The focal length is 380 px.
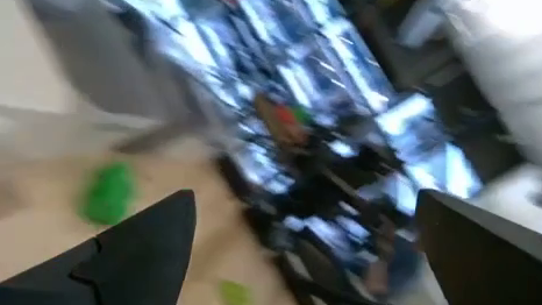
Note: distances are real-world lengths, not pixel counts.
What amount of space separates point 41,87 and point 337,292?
2.075ft

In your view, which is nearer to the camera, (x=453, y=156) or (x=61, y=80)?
(x=61, y=80)

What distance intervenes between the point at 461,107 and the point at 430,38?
2.970ft

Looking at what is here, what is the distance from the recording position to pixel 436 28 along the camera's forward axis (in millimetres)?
4357

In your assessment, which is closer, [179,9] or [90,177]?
[90,177]

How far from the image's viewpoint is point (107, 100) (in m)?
0.419

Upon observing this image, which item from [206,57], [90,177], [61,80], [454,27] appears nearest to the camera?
[61,80]

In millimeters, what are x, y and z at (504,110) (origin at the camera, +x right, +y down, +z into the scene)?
(2687, -490, 4243)

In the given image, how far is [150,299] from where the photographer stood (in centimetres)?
7.8

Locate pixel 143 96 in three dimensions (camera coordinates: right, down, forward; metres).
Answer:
(-0.139, -0.062, 0.412)

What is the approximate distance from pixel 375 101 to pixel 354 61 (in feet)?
1.832

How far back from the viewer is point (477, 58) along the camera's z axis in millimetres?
4110

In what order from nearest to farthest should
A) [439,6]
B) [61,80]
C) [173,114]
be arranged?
1. [61,80]
2. [173,114]
3. [439,6]

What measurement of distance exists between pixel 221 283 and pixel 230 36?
4.533 metres

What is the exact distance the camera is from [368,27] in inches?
178.21

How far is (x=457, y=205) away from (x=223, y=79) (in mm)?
4745

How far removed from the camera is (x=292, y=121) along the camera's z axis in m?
2.431

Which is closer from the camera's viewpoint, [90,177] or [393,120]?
[90,177]

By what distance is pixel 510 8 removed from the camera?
332.5 cm

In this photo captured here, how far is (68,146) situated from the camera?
0.339m

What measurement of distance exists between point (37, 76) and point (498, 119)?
5042 millimetres

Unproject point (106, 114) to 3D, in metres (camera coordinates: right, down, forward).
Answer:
(-0.134, -0.031, 0.307)

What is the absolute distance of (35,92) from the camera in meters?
0.255
